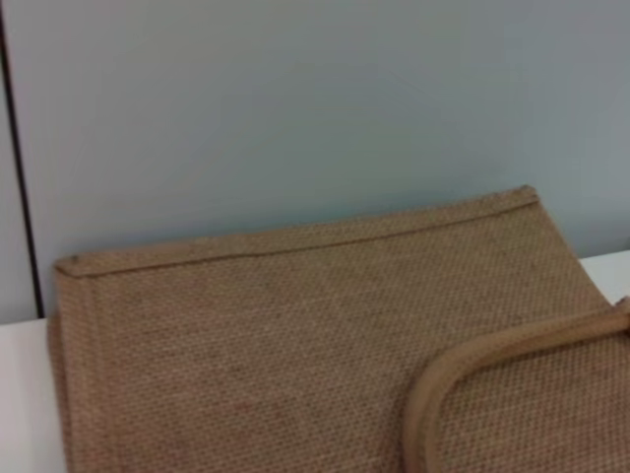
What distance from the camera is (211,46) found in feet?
0.721

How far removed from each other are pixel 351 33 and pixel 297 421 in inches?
5.86

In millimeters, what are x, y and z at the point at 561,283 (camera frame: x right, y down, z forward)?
(122, 21, 291)

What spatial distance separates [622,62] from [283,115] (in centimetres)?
17.9

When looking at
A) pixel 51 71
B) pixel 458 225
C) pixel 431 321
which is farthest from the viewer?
pixel 458 225

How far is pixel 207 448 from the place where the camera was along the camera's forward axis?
0.652ft

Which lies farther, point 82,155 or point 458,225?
point 458,225

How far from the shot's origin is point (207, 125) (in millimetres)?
240

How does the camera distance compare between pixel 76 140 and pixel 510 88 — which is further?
pixel 510 88

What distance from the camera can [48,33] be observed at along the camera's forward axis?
0.647 ft

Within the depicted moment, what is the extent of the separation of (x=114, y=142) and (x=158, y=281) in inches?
2.31

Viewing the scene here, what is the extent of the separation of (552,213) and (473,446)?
0.636 feet

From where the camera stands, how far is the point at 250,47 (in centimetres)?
22.6

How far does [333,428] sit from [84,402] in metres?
0.085

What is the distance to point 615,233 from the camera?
403 millimetres

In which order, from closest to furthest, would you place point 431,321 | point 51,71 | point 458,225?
point 51,71 → point 431,321 → point 458,225

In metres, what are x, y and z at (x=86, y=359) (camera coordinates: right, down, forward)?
(-0.080, 0.043, 0.217)

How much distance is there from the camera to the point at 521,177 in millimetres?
331

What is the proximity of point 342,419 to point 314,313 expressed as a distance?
1.97 inches

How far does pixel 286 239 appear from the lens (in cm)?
27.6

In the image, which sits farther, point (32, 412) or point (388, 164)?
point (388, 164)

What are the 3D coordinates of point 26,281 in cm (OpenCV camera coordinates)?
(-11.9, 1.8, 25.6)

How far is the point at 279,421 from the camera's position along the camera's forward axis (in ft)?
0.688
